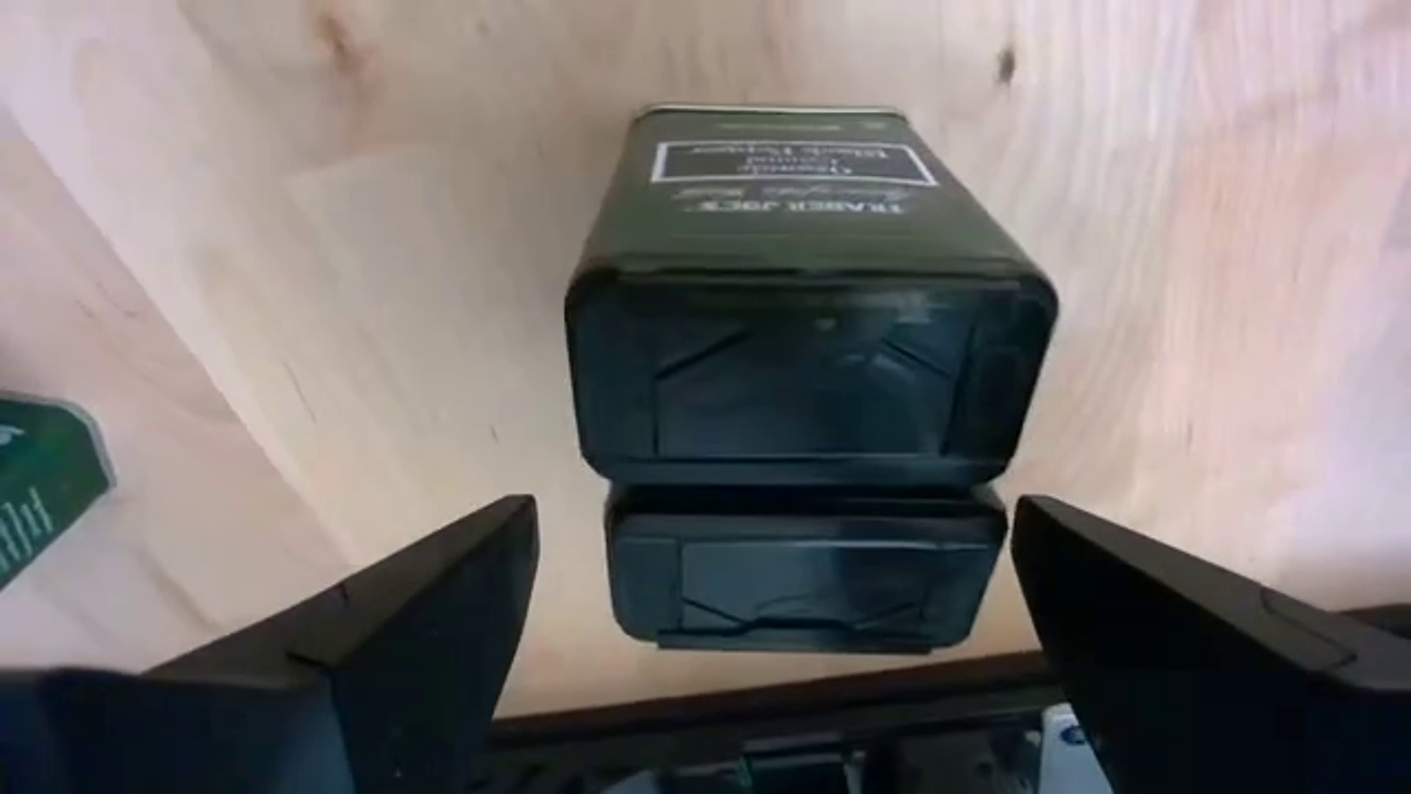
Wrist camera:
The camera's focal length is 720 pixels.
(1) How wide must the gripper open to fit around the dark green pepper tin at pixel column 810, row 307?
A. 2.5 cm
B. 1.2 cm
C. 5.4 cm
Solution: C
(2) Depth of the dark green pepper tin at pixel column 810, row 307 from the viewer?
A. 16.7 cm
B. 34.8 cm
C. 3.8 cm
D. 8.0 cm
Solution: D
